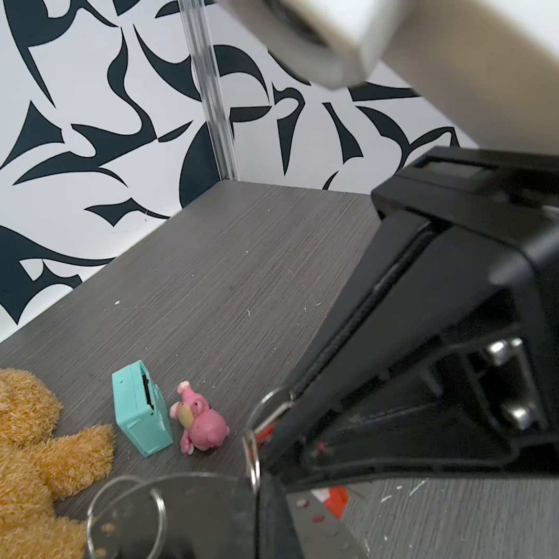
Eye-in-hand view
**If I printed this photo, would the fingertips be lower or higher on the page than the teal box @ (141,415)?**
In the photo, the fingertips appear lower than the teal box @ (141,415).

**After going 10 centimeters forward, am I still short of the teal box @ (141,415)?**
Yes

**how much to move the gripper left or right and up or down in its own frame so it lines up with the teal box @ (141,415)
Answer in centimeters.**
Aligning the claw with the teal box @ (141,415) in gripper coordinates takes 9.4 centimeters left and 12.8 centimeters down.

